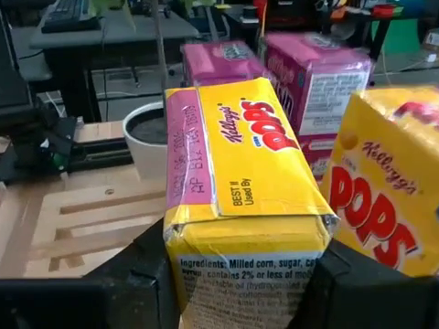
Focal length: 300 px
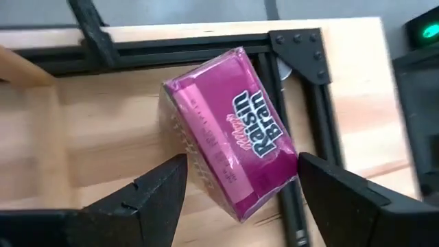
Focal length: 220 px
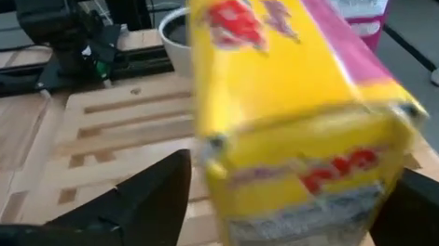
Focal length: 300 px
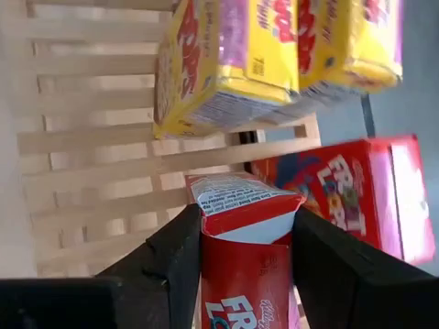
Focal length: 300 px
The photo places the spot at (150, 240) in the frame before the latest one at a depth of 7.5 cm.
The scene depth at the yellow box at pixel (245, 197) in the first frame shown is 7.1 cm.
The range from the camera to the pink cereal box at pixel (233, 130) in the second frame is 10.1 cm.
